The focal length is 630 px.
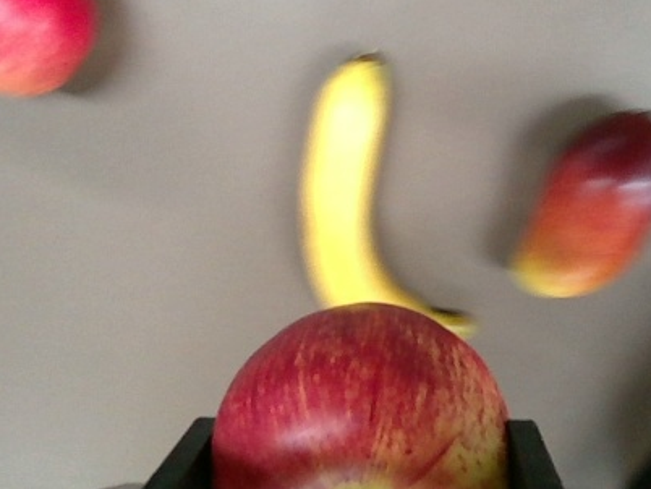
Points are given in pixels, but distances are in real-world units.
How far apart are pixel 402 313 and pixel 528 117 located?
247 mm

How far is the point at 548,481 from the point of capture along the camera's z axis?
12.2 centimetres

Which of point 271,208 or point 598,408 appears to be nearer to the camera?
point 271,208

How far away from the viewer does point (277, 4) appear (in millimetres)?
357

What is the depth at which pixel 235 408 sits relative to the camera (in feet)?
0.47

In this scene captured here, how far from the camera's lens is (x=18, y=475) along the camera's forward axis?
50.0 cm

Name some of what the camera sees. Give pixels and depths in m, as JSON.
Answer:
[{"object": "apple", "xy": [361, 463], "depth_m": 0.129}]

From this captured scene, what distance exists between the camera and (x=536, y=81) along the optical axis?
1.163ft

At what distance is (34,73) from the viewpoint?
329 millimetres

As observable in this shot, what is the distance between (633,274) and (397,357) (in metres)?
0.31

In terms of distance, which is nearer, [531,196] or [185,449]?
[185,449]

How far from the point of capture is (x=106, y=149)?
15.71 inches

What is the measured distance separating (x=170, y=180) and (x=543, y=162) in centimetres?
23.0

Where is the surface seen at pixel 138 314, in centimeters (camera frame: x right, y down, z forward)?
(-12.3, 4.7, 43.9)

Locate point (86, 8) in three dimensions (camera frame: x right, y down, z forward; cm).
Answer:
(-12.2, -12.1, 33.5)

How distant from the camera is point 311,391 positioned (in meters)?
0.14

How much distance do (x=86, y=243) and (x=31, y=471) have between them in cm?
19.6

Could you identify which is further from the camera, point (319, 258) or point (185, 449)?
point (319, 258)
